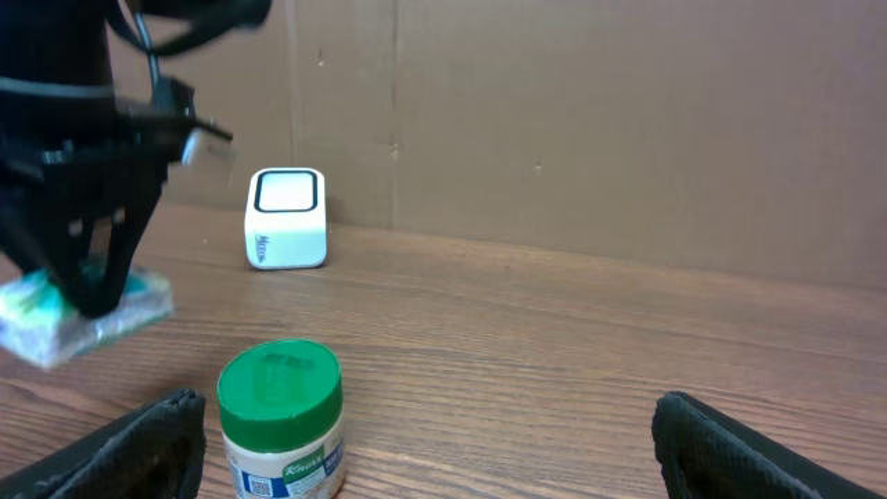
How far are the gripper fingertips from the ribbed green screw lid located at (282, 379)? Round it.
18 centimeters
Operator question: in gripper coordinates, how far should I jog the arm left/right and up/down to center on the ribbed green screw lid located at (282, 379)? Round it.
9 centimeters left / 10 centimeters down
